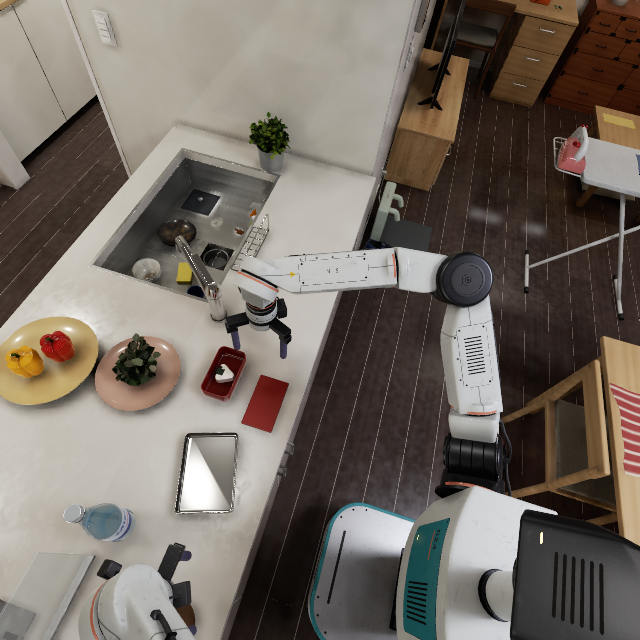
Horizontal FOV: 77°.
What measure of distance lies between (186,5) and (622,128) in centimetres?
330.9

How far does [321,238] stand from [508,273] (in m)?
1.716

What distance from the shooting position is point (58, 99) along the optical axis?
9.589ft

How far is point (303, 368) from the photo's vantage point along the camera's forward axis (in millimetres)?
1305

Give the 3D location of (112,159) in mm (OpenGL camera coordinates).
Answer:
(-1543, 1193, -2969)

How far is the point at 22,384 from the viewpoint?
3.869 feet

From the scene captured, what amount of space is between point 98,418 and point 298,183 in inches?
47.53

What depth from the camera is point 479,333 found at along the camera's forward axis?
76.6 centimetres

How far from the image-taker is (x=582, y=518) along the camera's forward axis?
6.409ft

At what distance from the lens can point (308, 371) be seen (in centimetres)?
130.1

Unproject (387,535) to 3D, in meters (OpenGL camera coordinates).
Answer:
(0.271, -0.865, -1.603)

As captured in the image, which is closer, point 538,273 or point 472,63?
point 538,273

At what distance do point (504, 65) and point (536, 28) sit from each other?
1.120 feet

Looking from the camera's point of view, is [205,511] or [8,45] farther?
[8,45]

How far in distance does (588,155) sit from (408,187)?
4.232ft

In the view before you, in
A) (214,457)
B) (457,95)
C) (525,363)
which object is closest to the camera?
(214,457)

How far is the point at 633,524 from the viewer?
1.290 metres

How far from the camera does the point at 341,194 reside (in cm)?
175.4

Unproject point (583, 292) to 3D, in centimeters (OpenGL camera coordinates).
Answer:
(179.1, 18.7, -271.5)

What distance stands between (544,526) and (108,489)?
41.31 inches

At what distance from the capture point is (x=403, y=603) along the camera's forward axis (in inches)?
31.67

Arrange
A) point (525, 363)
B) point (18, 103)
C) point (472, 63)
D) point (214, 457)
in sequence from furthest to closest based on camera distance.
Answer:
1. point (472, 63)
2. point (18, 103)
3. point (525, 363)
4. point (214, 457)

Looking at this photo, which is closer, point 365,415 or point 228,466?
point 228,466
